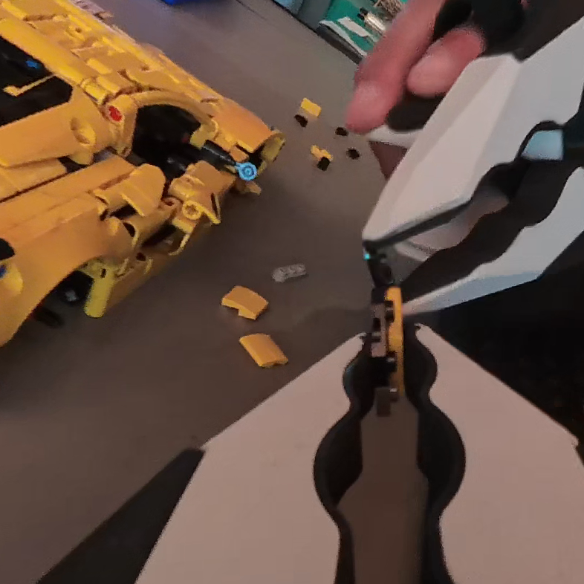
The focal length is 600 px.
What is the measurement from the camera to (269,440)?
0.316ft

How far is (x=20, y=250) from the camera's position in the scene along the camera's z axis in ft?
0.590

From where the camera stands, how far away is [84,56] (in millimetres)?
247

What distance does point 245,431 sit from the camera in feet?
0.325

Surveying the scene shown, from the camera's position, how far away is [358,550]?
0.662 feet

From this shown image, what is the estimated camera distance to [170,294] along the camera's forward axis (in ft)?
0.897

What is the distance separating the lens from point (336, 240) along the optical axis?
395mm

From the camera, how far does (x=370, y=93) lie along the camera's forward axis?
199 mm

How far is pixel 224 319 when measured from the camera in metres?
0.276
